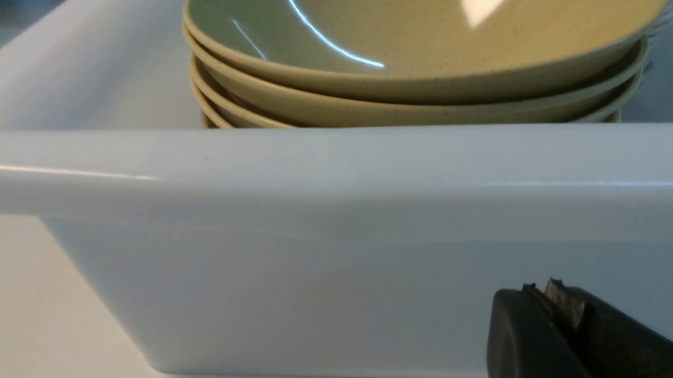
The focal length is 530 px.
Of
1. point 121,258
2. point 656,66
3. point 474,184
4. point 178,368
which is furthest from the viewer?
point 656,66

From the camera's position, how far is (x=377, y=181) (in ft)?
0.42

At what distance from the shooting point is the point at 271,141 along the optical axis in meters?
0.14

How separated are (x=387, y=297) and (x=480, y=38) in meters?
0.20

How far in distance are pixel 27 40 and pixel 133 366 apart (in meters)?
0.15

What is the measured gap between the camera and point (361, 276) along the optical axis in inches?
6.91

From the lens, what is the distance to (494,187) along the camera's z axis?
12.5 centimetres

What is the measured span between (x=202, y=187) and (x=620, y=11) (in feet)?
0.72

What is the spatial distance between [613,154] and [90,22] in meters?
0.22

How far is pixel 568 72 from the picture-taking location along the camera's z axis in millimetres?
180

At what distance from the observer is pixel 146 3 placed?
0.964 feet

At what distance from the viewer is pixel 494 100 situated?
179 mm

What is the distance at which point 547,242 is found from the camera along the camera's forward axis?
15.6 cm

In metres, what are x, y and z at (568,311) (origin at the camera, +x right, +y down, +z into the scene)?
(0.045, 0.024, 0.102)

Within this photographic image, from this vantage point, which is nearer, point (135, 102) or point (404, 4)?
point (135, 102)

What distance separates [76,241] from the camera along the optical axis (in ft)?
0.55

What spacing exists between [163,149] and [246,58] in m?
0.07

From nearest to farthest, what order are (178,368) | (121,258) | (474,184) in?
(474,184)
(121,258)
(178,368)

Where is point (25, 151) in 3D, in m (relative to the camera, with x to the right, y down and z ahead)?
(-0.084, -0.010, 0.143)

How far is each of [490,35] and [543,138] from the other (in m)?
0.21

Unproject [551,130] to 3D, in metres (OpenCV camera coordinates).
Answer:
(0.056, -0.015, 0.138)

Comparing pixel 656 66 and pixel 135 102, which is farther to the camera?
pixel 656 66

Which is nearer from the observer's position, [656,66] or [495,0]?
[495,0]
